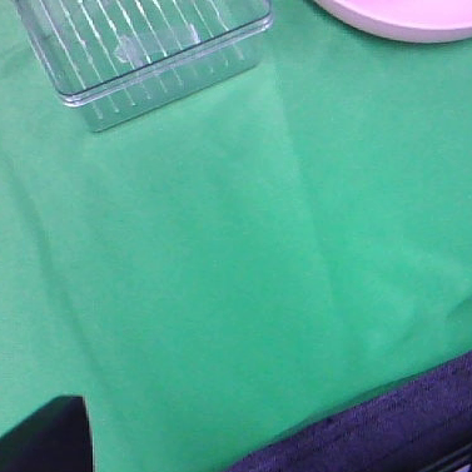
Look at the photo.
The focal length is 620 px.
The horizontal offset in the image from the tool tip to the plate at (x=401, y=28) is 8.1 cm right.
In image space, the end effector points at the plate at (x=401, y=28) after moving up.
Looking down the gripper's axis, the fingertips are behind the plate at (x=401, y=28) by 31.9 cm.
